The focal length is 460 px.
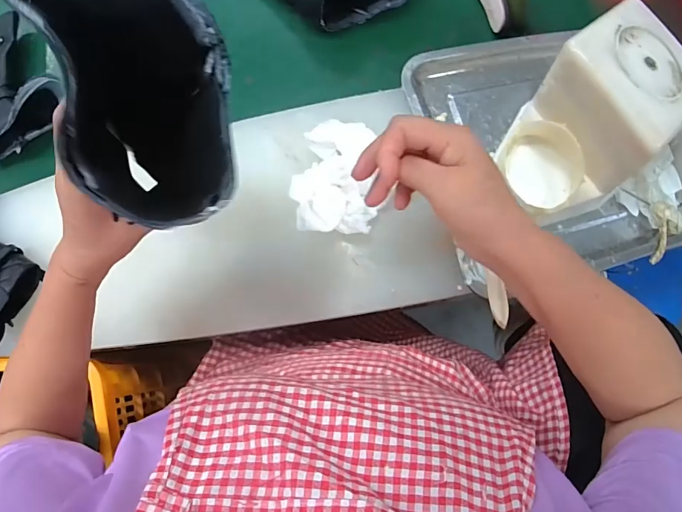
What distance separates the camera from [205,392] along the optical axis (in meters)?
0.323

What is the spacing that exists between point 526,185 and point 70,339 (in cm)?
44.7

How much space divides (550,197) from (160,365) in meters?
0.669

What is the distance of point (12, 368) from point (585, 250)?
59.0cm

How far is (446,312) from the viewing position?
3.964 ft

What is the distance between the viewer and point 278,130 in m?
0.511

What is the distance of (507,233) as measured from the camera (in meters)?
0.280

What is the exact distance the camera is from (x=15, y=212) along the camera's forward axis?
54.2 centimetres

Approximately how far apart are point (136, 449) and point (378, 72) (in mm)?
522

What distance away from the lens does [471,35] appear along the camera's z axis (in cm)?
58.3

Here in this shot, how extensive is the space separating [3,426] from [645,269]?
1.026 m

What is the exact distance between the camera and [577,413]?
1.316 feet

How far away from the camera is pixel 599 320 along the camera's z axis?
0.966 feet

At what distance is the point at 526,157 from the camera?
45.0cm

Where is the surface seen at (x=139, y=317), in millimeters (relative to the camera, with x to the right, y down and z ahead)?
(-230, 72, 488)

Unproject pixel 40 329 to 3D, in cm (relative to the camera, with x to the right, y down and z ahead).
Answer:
(-23.5, 6.0, 30.2)

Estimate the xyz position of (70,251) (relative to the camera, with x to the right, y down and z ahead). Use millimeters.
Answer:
(-196, -3, 292)
